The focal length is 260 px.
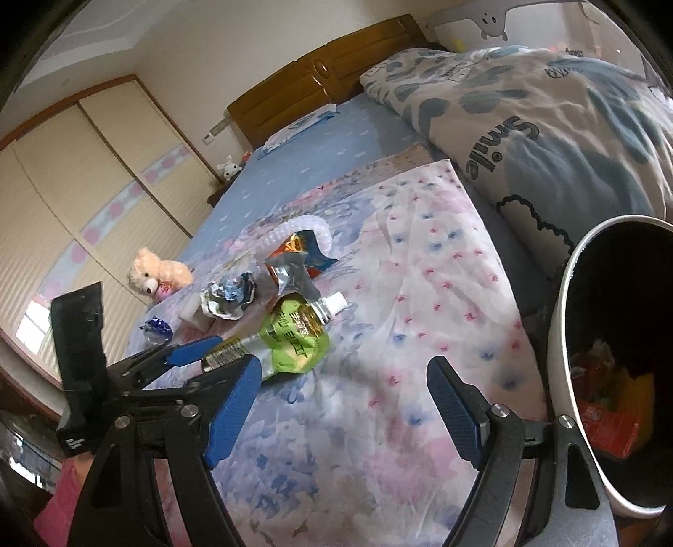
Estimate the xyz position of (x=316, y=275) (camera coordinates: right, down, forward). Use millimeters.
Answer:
(-26, -13, 264)

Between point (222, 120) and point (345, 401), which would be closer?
point (345, 401)

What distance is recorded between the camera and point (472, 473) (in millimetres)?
93

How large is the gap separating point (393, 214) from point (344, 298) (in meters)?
0.11

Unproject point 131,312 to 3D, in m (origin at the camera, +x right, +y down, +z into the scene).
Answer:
(-1.330, 0.150, 1.236)

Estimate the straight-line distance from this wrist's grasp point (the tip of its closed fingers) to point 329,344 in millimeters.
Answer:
72

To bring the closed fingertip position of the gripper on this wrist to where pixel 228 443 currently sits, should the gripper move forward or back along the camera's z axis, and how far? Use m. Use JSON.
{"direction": "back", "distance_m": 0.059}

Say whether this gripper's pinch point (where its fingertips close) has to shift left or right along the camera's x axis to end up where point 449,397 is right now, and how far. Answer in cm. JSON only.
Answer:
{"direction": "right", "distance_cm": 4.0}

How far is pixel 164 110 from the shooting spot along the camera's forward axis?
1.66m

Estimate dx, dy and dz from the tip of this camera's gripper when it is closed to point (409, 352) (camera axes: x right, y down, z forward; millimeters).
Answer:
(43, 4, 30)

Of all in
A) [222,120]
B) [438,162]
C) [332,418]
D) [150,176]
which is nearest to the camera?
[332,418]

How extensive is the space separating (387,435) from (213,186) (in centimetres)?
275.5

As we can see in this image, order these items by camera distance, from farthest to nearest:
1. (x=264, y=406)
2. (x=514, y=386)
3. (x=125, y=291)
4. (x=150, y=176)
(x=150, y=176), (x=125, y=291), (x=264, y=406), (x=514, y=386)

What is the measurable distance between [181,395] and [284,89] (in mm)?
2318

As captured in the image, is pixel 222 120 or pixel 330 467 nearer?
pixel 330 467

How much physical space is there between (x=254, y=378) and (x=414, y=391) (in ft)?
0.30

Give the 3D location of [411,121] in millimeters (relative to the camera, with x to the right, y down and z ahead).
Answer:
(193, -467, 596)

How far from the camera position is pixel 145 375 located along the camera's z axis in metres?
0.17

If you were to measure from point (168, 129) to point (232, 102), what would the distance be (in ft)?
2.42

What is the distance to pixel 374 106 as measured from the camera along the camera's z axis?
1123 millimetres

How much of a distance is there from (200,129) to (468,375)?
9.127 ft

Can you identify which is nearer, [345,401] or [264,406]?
[345,401]

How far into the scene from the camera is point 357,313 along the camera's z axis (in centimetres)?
20.6

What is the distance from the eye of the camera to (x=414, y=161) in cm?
49.3

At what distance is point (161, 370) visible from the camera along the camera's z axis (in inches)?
7.29

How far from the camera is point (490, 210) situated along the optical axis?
0.30m

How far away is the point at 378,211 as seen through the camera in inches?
11.22
